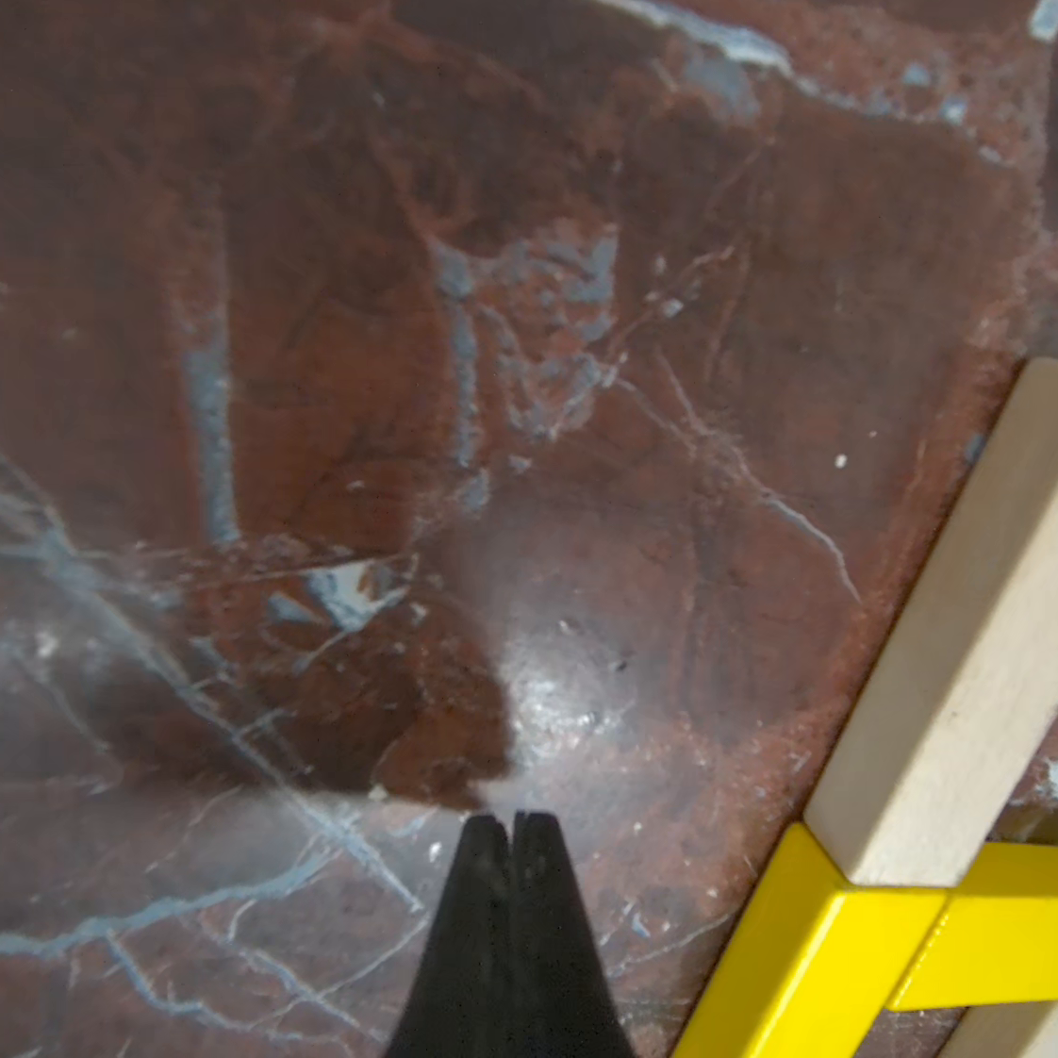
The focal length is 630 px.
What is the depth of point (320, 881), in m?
0.101
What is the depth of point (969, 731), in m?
0.107
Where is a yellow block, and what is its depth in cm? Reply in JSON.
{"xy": [821, 946], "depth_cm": 11.7}
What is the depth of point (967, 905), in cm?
12.7
